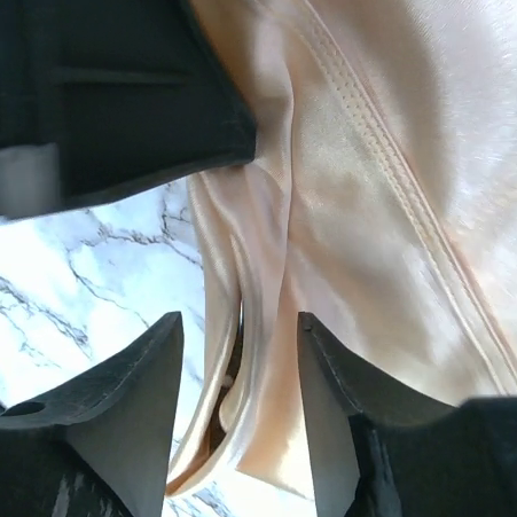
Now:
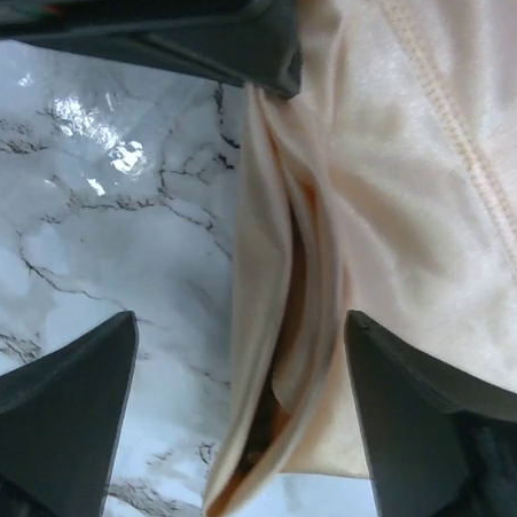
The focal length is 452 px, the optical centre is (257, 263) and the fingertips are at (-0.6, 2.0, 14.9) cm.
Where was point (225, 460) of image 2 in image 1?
[185, 447]
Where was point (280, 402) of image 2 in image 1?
[221, 423]
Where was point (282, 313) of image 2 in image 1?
[233, 342]
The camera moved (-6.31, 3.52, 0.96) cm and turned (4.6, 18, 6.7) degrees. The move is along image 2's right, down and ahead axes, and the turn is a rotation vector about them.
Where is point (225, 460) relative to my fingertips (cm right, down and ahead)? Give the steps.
Same point in image 1: (185, 447)
Lens distortion: small
Without the rotation = (185, 447) rotated by (-4.6, -18, -6.7) degrees = (49, 530)
Parallax in x = 49 − 225 = -176 px
Pixels from centre = 49 − 257 = -208 px
Depth = (focal length × move right − pixels from centre × move ahead) ÷ parallax = (452 × (-6.31) − (-208) × 0.96) ÷ (-176) = (-2852.12 − (-199.68)) ÷ (-176) = -2652.44 ÷ (-176) = 15.1 cm
Right of the camera = (x − centre x) × depth ÷ focal length = (225 − 257) × 15.1 ÷ 452 = -1.1 cm
Down from the camera = (y − centre y) × depth ÷ focal length = (460 − 263) × 15.1 ÷ 452 = 6.6 cm
From the fingertips = (right, down, depth) − fingertips = (-1.1, 6.6, 15.1) − (-0.6, 2.0, 14.9) = (-0.5, 4.6, 0.2) cm
Between the fingers? no
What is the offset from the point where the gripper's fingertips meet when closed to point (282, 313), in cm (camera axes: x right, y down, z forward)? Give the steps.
Same point in image 1: (233, 342)
Lens distortion: small
Without the rotation = (233, 342) rotated by (-4.6, -18, -6.7) degrees = (94, 398)
Parallax in x = 94 − 282 = -188 px
Pixels from centre = 94 − 257 = -163 px
Depth = (focal length × move right − pixels from centre × move ahead) ÷ parallax = (452 × (-6.31) − (-163) × 0.96) ÷ (-188) = (-2852.12 − (-156.48)) ÷ (-188) = -2695.64 ÷ (-188) = 14.3 cm
Right of the camera = (x − centre x) × depth ÷ focal length = (282 − 257) × 14.3 ÷ 452 = 0.8 cm
Down from the camera = (y − centre y) × depth ÷ focal length = (313 − 263) × 14.3 ÷ 452 = 1.6 cm
From the fingertips = (right, down, depth) − fingertips = (0.8, 1.6, 14.3) − (-0.6, 2.0, 14.9) = (1.4, -0.4, -0.6) cm
Between the fingers? yes
